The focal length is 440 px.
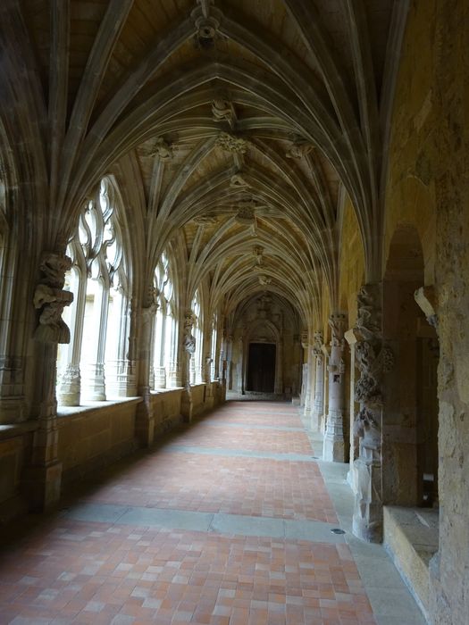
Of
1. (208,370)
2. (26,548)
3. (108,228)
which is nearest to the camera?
(26,548)

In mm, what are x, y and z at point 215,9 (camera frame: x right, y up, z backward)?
(-219, 3542, -5188)

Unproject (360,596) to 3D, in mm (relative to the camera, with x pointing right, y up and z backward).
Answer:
(1000, -2258, -3525)

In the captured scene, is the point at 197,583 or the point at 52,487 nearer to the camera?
the point at 197,583

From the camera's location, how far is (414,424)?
4.81 m

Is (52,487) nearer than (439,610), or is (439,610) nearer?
(439,610)

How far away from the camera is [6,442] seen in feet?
16.0

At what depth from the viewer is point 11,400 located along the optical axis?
5176mm

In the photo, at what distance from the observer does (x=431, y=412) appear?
6.17m

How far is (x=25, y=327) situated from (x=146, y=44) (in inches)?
152

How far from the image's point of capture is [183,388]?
13422 mm

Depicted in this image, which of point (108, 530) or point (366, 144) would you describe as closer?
point (108, 530)

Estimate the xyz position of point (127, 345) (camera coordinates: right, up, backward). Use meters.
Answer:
(-2.23, -0.70, -9.23)

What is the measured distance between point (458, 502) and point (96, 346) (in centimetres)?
677

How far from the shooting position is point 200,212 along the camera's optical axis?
36.0ft

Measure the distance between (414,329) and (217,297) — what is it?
14969mm

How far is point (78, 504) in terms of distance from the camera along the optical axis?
541 cm

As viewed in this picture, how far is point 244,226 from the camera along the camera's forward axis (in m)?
14.3

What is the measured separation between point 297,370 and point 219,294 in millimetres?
11660

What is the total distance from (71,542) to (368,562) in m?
2.84

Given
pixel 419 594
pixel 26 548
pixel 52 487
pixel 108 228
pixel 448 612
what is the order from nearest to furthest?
pixel 448 612 < pixel 419 594 < pixel 26 548 < pixel 52 487 < pixel 108 228

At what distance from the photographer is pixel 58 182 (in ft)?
18.8

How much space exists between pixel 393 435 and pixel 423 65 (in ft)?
11.7
